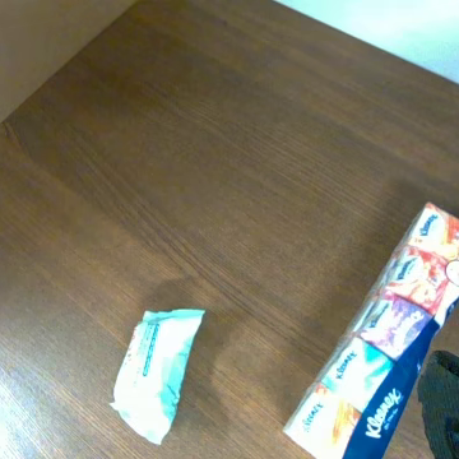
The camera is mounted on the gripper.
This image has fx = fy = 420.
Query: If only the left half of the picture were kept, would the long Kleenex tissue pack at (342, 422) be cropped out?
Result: Yes.
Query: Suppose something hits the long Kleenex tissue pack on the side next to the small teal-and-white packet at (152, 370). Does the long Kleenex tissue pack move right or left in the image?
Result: Right.
